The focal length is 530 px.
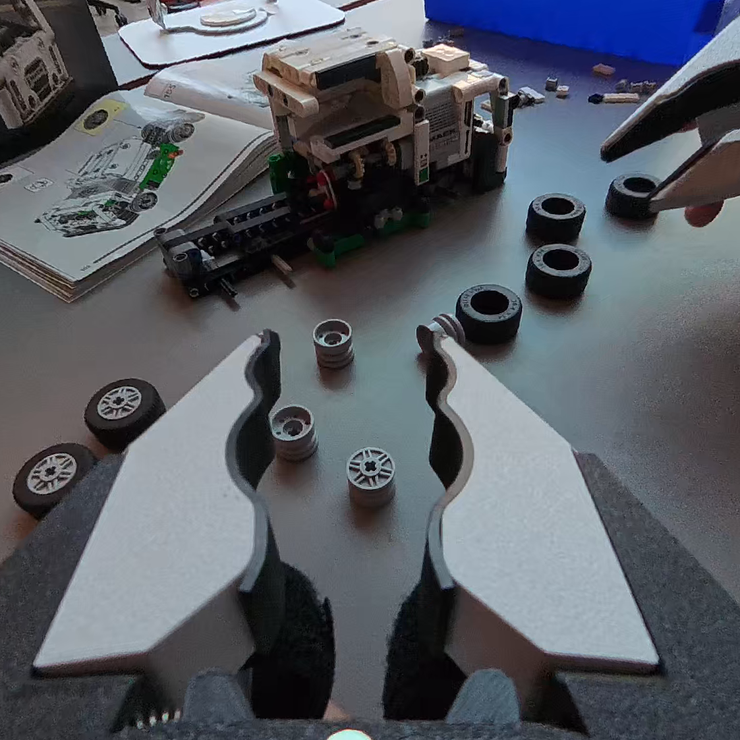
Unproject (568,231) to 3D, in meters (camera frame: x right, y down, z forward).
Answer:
(0.107, -0.074, 0.295)

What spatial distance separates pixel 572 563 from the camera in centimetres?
7.4

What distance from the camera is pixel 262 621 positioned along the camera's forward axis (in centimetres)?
7.0

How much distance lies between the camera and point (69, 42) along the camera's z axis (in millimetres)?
414

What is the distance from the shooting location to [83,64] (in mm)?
427

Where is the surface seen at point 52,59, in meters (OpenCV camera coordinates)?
(-0.242, -0.233, 0.409)

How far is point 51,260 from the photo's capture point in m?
0.30

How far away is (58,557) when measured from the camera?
72 mm

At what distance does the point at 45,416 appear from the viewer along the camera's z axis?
23.3 cm

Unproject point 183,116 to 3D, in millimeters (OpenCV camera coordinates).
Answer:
(-138, -183, 395)

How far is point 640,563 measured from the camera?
0.243 feet

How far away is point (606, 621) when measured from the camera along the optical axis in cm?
6.6

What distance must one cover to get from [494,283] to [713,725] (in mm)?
240
